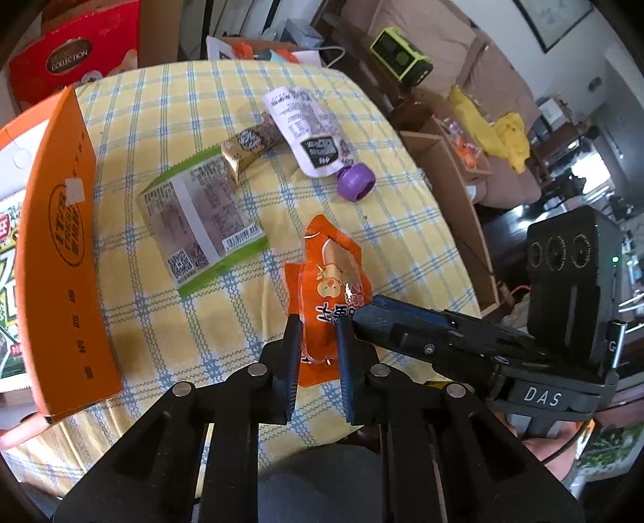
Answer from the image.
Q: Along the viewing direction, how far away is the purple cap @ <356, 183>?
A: about 17.4 centimeters
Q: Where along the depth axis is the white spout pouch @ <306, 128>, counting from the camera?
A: about 17.0 centimeters
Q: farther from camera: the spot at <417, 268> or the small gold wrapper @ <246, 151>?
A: the spot at <417, 268>
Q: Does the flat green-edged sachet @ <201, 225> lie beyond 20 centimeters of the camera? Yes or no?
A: no
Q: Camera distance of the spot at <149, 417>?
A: about 5.0 centimeters
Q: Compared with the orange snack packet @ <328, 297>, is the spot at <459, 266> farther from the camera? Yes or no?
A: yes
